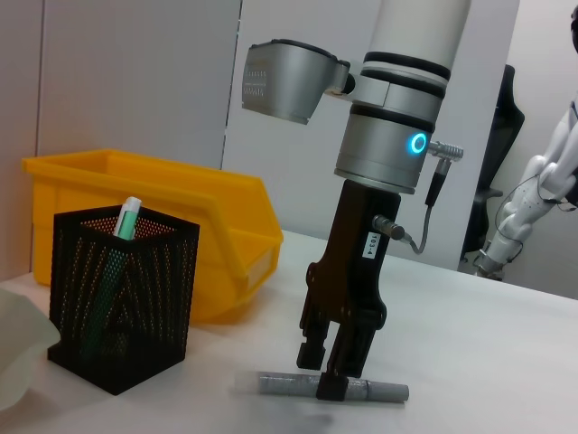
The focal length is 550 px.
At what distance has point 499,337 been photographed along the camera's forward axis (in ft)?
1.882

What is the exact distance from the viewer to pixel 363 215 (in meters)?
0.332

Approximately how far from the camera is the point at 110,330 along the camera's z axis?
0.365 metres

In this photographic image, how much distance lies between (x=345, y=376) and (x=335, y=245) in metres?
0.084

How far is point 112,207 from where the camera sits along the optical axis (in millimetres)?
421

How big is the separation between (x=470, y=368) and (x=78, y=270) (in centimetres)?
34.0

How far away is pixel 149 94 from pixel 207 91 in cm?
14.7

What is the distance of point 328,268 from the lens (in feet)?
1.172

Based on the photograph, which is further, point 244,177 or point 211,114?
point 211,114

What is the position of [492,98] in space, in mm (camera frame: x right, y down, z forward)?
(299, -173, 793)

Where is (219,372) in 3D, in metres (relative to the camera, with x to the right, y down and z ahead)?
(-0.049, 0.117, 0.421)

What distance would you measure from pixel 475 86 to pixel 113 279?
625 millimetres

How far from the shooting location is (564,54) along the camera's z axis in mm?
2316

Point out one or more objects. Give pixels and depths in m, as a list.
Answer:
- green-capped stick (127,218): 0.388 m
- grey marker (375,391): 0.408 m

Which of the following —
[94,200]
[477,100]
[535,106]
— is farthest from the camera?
[535,106]

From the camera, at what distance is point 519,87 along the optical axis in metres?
2.390

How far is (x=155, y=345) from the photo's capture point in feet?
1.297

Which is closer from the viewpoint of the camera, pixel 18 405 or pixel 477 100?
pixel 18 405
